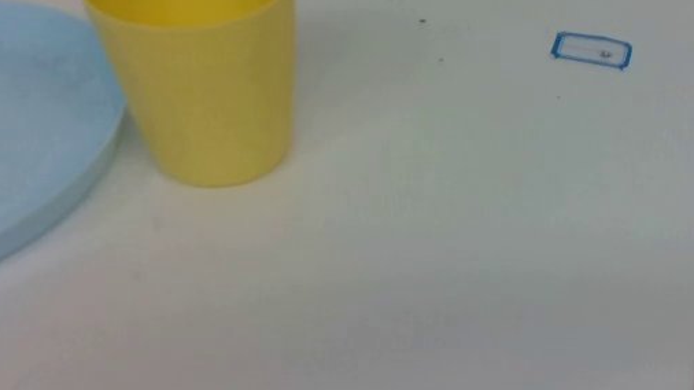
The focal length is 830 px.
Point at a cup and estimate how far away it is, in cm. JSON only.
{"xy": [199, 54], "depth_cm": 29.3}
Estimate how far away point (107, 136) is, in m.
0.329
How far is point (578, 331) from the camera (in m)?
0.288
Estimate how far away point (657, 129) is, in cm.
36.9
